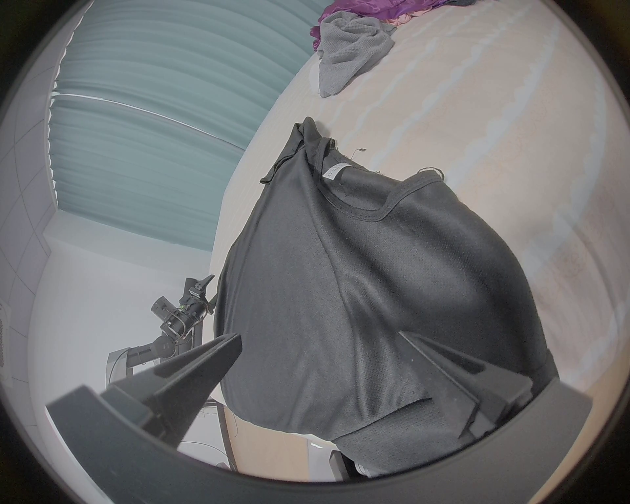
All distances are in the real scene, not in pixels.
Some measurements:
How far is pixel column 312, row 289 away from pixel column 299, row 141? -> 272 mm
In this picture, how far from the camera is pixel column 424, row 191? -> 107 mm
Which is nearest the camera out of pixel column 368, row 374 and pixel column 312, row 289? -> pixel column 368, row 374
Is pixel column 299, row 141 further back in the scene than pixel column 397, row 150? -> yes
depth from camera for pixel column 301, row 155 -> 256 mm
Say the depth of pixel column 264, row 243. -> 301 mm
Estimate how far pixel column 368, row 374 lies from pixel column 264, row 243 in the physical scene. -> 259 mm
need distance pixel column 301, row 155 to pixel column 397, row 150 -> 167 mm
